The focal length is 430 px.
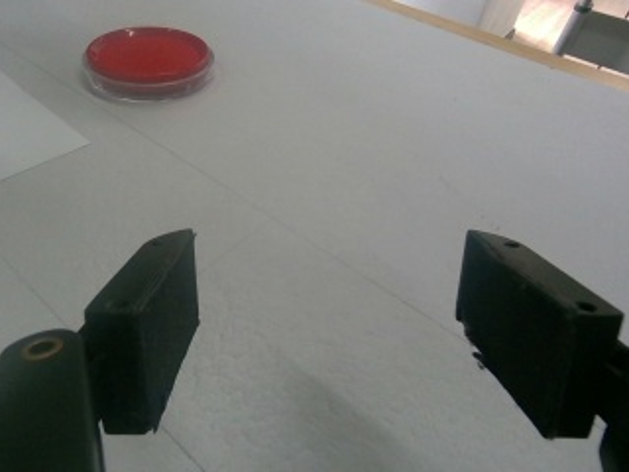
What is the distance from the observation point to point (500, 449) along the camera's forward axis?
0.443ft

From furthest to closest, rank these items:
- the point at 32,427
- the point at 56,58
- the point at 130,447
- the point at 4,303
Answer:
the point at 56,58
the point at 4,303
the point at 130,447
the point at 32,427

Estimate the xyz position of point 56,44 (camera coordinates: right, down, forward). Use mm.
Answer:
(-180, -134, 285)

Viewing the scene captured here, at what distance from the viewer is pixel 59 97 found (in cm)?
24.0

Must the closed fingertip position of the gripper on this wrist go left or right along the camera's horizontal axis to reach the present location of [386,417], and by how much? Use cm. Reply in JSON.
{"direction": "right", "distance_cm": 2.0}

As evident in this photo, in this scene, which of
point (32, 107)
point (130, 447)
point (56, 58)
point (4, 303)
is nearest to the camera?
point (130, 447)

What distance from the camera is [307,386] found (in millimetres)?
140

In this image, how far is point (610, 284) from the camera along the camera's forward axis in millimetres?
192

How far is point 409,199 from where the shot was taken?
0.216 metres

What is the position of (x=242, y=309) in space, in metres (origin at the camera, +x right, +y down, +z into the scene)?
(-0.027, 0.027, 0.158)

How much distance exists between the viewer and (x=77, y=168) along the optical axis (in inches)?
7.89

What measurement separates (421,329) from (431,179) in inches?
3.78

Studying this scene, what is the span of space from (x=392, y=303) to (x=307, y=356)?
4.2 centimetres

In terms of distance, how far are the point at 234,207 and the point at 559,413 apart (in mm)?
152

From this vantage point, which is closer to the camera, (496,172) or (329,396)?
(329,396)

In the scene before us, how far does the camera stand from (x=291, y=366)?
5.70 inches

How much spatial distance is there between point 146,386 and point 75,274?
0.376 feet

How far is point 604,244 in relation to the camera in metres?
0.210

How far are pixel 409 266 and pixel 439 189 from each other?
0.196 ft

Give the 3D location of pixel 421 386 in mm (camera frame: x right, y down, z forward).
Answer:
(36, 51, 146)

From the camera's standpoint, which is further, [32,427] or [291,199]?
[291,199]

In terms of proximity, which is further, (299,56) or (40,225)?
(299,56)

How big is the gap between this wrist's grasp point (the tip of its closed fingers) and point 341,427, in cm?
5.7

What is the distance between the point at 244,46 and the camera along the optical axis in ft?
1.043

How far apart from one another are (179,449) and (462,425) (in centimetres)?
8.8

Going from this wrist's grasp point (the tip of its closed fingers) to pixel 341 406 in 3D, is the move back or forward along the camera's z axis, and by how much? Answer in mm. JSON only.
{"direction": "forward", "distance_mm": 25}

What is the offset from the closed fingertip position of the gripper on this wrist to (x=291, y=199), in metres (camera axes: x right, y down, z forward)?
(-0.013, -0.024, 0.092)
